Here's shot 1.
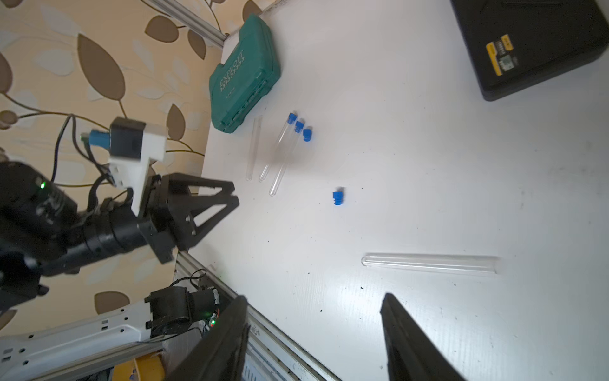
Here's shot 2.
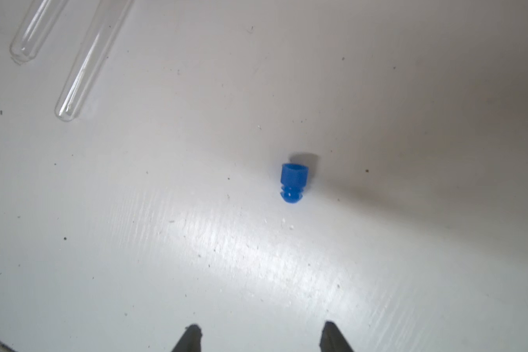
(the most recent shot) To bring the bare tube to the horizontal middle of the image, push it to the right.
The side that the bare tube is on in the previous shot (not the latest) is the right.
